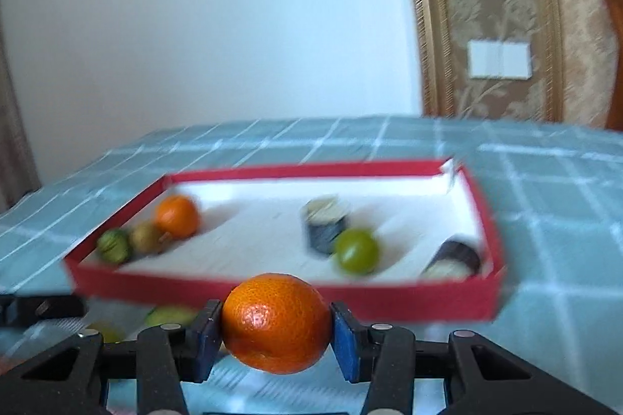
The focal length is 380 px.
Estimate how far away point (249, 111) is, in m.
0.968
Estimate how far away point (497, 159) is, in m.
0.417
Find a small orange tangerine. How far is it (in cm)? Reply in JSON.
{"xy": [277, 323], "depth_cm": 11.3}
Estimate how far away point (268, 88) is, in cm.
93.3
